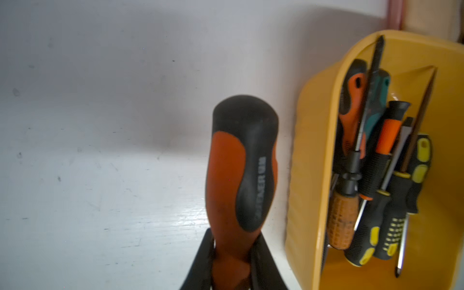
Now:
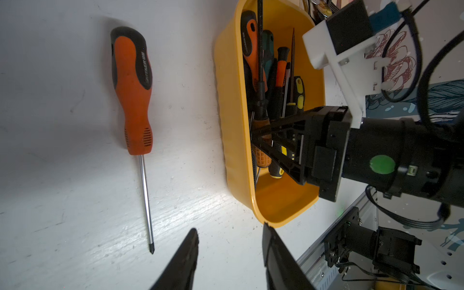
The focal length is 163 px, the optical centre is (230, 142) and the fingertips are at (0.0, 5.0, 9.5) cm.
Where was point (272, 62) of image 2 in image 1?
[379, 116]
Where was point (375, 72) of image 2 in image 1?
out of view
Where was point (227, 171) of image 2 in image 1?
[287, 236]
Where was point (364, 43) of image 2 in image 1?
out of view
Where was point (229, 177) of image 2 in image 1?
[289, 245]
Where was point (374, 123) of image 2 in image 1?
out of view
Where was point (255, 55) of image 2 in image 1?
[353, 115]
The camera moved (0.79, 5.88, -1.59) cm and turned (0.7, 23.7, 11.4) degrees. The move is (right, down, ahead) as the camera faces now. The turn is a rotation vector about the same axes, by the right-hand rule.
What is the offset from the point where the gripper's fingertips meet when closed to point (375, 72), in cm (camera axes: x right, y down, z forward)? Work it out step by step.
Same point in image 1: out of view, so can't triangulate
Estimated depth ≈ 13.3 cm
Right of the camera ≈ 11.9 cm
Down from the camera ≈ -5.3 cm
From the fingertips = (right, down, depth) - fingertips = (11.9, -5.3, 13.3) - (0.0, 5.0, 9.5) = (11.9, -10.3, 3.8) cm
Is that point where the fingertips would close? no
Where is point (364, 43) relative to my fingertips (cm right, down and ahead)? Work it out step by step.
Same point in image 1: out of view, so can't triangulate
Estimated depth ≈ 12.4 cm
Right of the camera ≈ 10.2 cm
Down from the camera ≈ -7.1 cm
From the fingertips = (right, down, depth) - fingertips = (10.2, -7.1, 12.4) - (0.0, 5.0, 9.5) = (10.2, -12.1, 2.9) cm
Is that point where the fingertips would close? no
